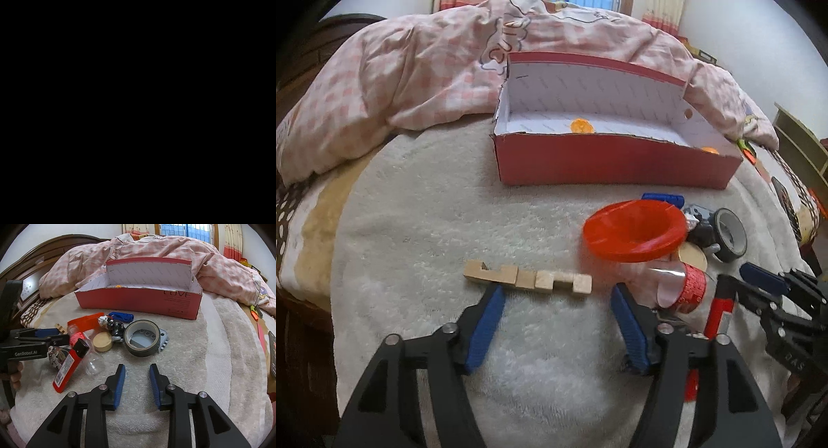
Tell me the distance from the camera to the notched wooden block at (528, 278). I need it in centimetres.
Roughly 12.0 cm
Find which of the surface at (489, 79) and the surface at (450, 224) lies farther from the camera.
The surface at (489, 79)
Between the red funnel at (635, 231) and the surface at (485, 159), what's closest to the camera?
The red funnel at (635, 231)
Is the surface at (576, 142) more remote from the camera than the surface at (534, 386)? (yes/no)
Yes
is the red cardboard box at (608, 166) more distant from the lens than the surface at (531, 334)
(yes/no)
Yes
